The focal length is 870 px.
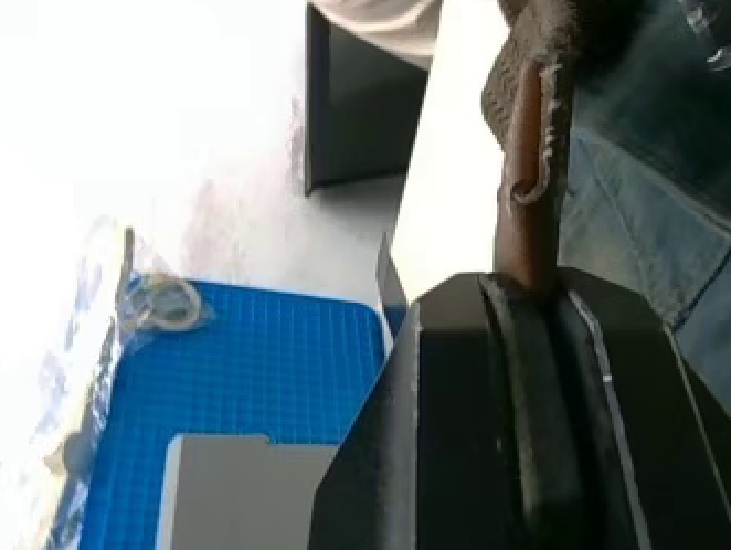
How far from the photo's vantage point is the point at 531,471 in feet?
0.209

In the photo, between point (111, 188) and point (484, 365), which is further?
point (111, 188)

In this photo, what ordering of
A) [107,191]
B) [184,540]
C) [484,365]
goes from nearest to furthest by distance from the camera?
[484,365] → [184,540] → [107,191]

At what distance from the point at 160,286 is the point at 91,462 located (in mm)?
168

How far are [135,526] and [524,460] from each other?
1.930ft

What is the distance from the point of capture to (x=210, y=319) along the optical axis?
0.776m

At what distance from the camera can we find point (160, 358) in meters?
0.734

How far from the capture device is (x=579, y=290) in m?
0.080

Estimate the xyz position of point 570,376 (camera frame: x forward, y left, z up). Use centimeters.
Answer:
(7.2, -1.7, -0.9)

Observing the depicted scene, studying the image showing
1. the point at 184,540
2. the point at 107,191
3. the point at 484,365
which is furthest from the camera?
the point at 107,191

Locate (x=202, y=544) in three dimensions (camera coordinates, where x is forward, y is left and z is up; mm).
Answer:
(516, 94, -156)

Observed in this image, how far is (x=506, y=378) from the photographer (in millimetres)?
70

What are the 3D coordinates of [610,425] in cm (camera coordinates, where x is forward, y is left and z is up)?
(6.4, -1.8, -1.1)

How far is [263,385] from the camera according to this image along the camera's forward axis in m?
0.730

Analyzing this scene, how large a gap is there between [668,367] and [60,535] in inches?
25.18

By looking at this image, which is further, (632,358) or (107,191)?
(107,191)

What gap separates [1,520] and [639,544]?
69.4 cm

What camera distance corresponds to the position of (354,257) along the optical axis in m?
0.916

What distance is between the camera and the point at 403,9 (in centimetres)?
97.0

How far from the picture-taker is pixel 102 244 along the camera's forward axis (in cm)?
75.5
